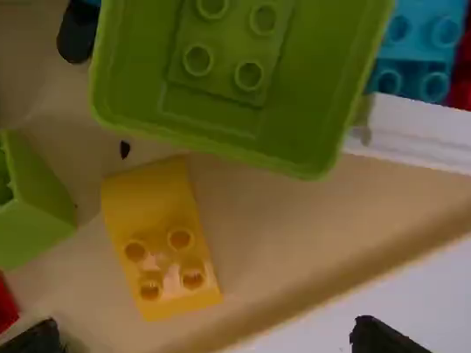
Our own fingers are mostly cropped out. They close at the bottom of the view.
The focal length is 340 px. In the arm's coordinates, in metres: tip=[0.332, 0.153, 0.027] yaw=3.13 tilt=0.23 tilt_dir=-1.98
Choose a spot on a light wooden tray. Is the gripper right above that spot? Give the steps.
Light wooden tray: at (296, 237)
Going straight down, the gripper lands at: (200, 283)
Gap right in the picture ≈ 0.043 m
Gap up in the picture ≈ 0.010 m
Picture right, in the arm's axes = (cos(yaw), sin(yaw)) = (cos(3.13), sin(3.13)) = (-1.000, 0.012)
Picture up, in the arm's axes = (-sin(yaw), cos(yaw)) = (-0.012, -1.000)
Move = gap right × picture right + gap up × picture up = 0.043 × (-1.000, 0.012) + 0.010 × (-0.012, -1.000) = (-0.043, -0.009) m
Goal = tip + move = (0.332, 0.153) + (-0.043, -0.009) = (0.289, 0.144) m
Length of the move = √((-0.043)² + (-0.009)²) = 0.044 m
Lined up (within 0.02 m)? 0.044 ≥ 0.02, so no
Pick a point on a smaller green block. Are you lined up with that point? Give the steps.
Smaller green block: at (20, 197)
Going straight down, the gripper lands at: (200, 283)
Gap right in the picture ≈ -0.054 m
Gap up in the picture ≈ 0.037 m
Picture right, in the arm's axes = (cos(yaw), sin(yaw)) = (cos(3.13), sin(3.13)) = (-1.000, 0.012)
Picture up, in the arm's axes = (-sin(yaw), cos(yaw)) = (-0.012, -1.000)
Move = gap right × picture right + gap up × picture up = -0.054 × (-1.000, 0.012) + 0.037 × (-0.012, -1.000) = (0.054, -0.038) m
Goal = tip + move = (0.332, 0.153) + (0.054, -0.038) = (0.386, 0.115) m
Length of the move = √(0.054² + (-0.038)²) = 0.066 m
Lined up (within 0.02 m)? 0.066 ≥ 0.02, so no
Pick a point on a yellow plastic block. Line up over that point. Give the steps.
Yellow plastic block: at (163, 240)
Going straight down, the gripper lands at: (200, 283)
Gap right in the picture ≈ -0.013 m
Gap up in the picture ≈ 0.018 m
Picture right, in the arm's axes = (cos(yaw), sin(yaw)) = (cos(3.13), sin(3.13)) = (-1.000, 0.012)
Picture up, in the arm's axes = (-sin(yaw), cos(yaw)) = (-0.012, -1.000)
Move = gap right × picture right + gap up × picture up = -0.013 × (-1.000, 0.012) + 0.018 × (-0.012, -1.000) = (0.013, -0.018) m
Goal = tip + move = (0.332, 0.153) + (0.013, -0.018) = (0.345, 0.135) m
Length of the move = √(0.013² + (-0.018)²) = 0.022 m
Lined up already (within 0.02 m)? 0.022 ≥ 0.02, so no
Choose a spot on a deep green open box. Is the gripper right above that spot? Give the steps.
Deep green open box: at (243, 79)
Going straight down, the gripper lands at: (200, 283)
Gap right in the picture ≈ 0.013 m
Gap up in the picture ≈ 0.071 m
Picture right, in the arm's axes = (cos(yaw), sin(yaw)) = (cos(3.13), sin(3.13)) = (-1.000, 0.012)
Picture up, in the arm's axes = (-sin(yaw), cos(yaw)) = (-0.012, -1.000)
Move = gap right × picture right + gap up × picture up = 0.013 × (-1.000, 0.012) + 0.071 × (-0.012, -1.000) = (-0.014, -0.071) m
Goal = tip + move = (0.332, 0.153) + (-0.014, -0.071) = (0.318, 0.082) m
Length of the move = √((-0.014)² + (-0.071)²) = 0.072 m
Lined up (within 0.02 m)? 0.072 ≥ 0.02, so no
